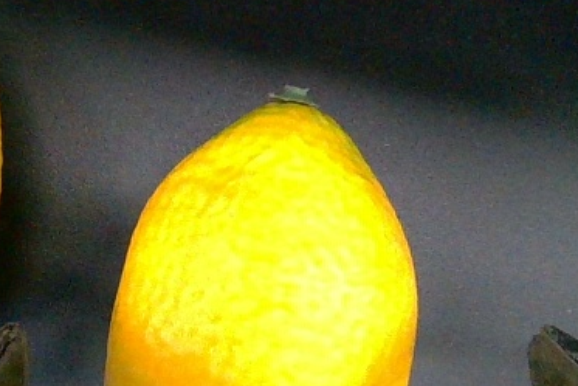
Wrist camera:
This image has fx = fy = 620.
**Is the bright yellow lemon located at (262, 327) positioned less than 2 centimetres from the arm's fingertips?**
Yes.

